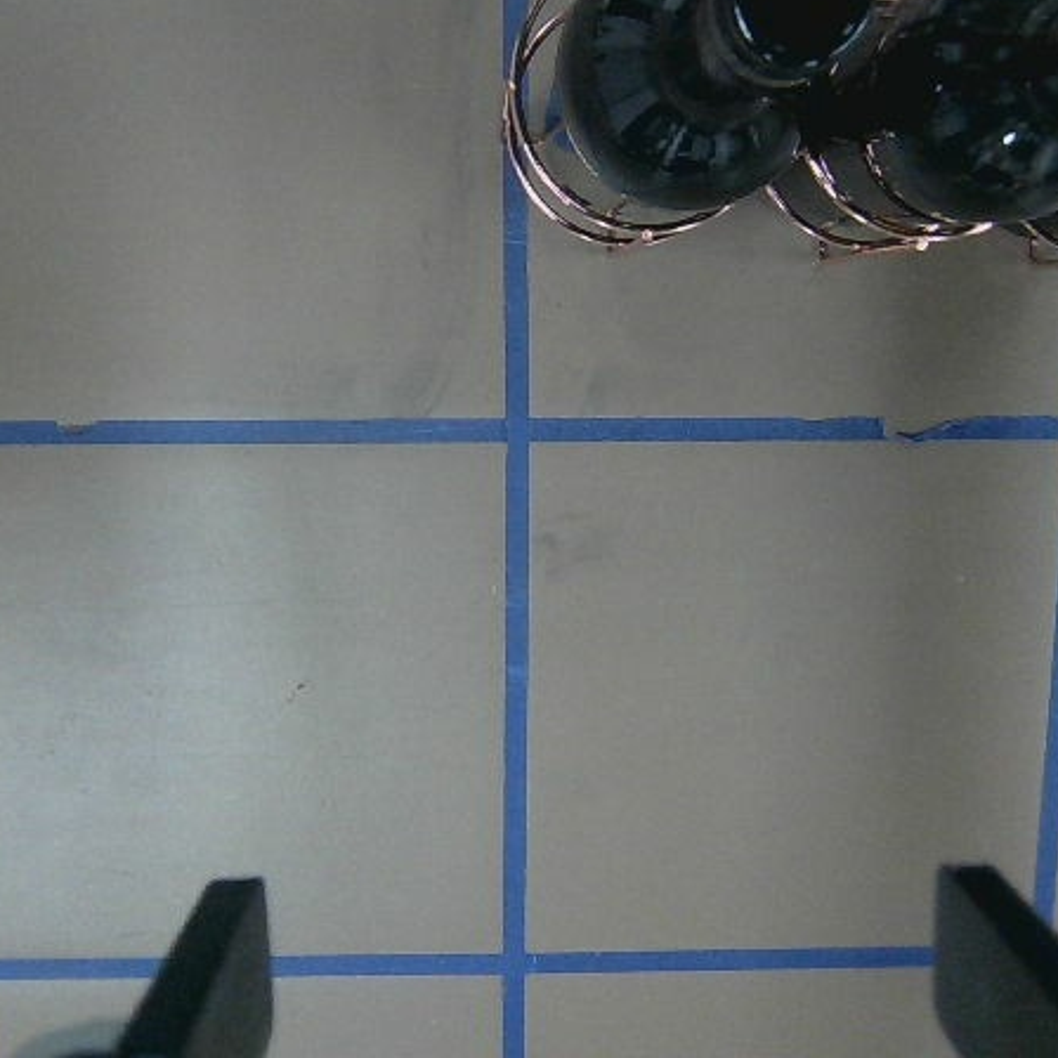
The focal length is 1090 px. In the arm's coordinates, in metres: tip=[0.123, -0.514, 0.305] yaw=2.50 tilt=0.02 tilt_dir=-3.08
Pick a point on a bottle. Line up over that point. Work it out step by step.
Bottle: at (641, 100)
Spot straight below the gripper: (534, 570)
Error right in the image ≈ 0.023 m
Error up in the image ≈ 0.147 m
Image right, in the arm's axes = (cos(yaw), sin(yaw)) = (cos(2.50), sin(2.50)) = (-0.801, 0.598)
Image up, in the arm's axes = (-sin(yaw), cos(yaw)) = (-0.598, -0.801)
Move = error right * image right + error up * image up = 0.023 * (-0.801, 0.598) + 0.147 * (-0.598, -0.801) = (-0.106, -0.104) m
New position = tip + move = (0.123, -0.514) + (-0.106, -0.104) = (0.017, -0.618) m
Distance to move = sqrt((-0.106)^2 + (-0.104)^2) = 0.148 m
Lined up already (within 0.02 m)? 0.148 >= 0.02, so no
